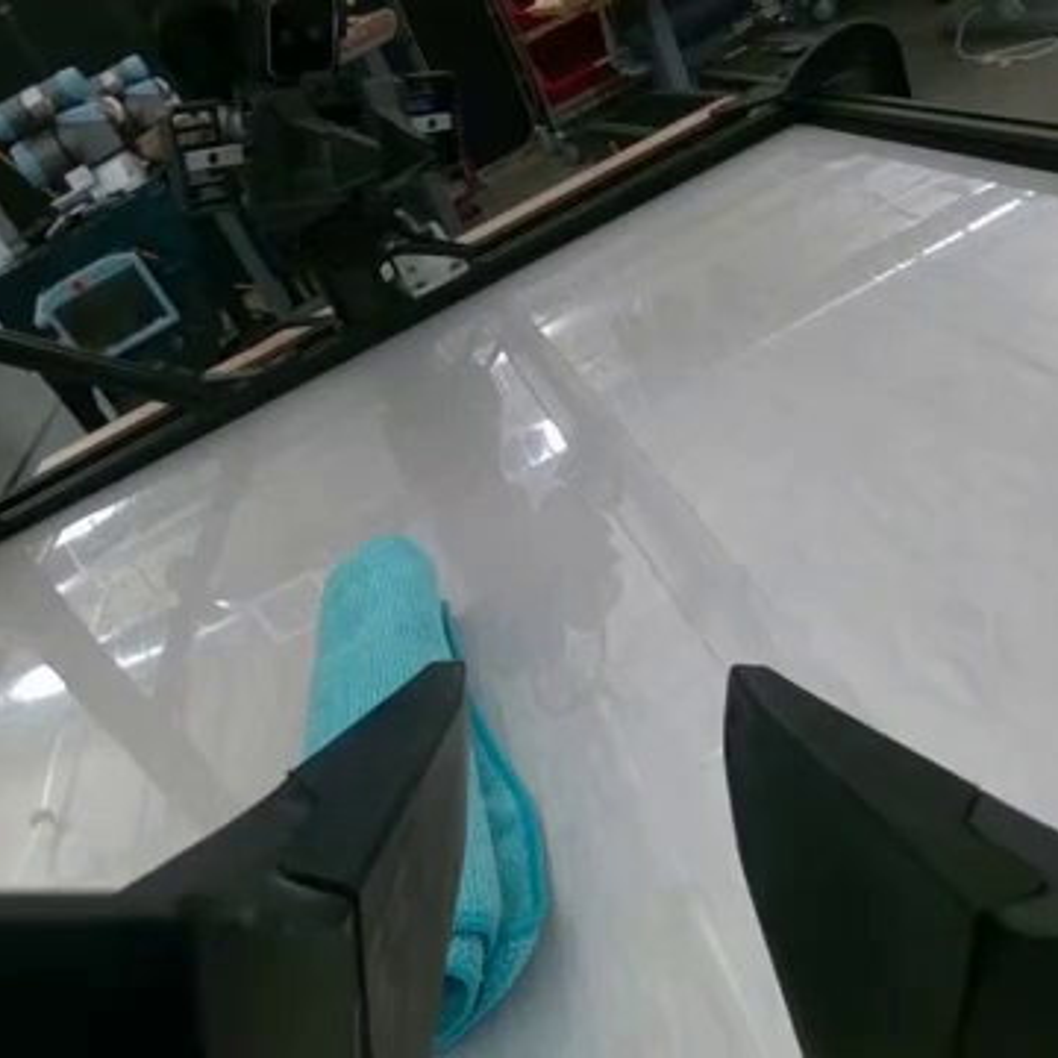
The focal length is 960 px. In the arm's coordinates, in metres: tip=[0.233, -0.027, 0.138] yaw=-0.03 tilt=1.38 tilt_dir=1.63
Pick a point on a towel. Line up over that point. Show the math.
Towel: pixel (374, 648)
Going straight down, the gripper lands: below the picture
Offset right in the picture ≈ -0.115 m
Offset up in the picture ≈ 0.182 m
Picture right, in the arm's axes = (cos(yaw), sin(yaw)) = (cos(-0.03), sin(-0.03)) = (1.000, -0.030)
Picture up, in the arm's axes = (-sin(yaw), cos(yaw)) = (0.030, 1.000)
Move = offset right × picture right + offset up × picture up = -0.115 × (1.000, -0.030) + 0.182 × (0.030, 1.000) = (-0.110, 0.185) m
New position = tip + move = (0.233, -0.027) + (-0.110, 0.185) = (0.123, 0.158) m
Distance to move = √((-0.110)² + 0.185²) = 0.215 m
Already lined up (within 0.02 m)? 0.215 ≥ 0.02, so no
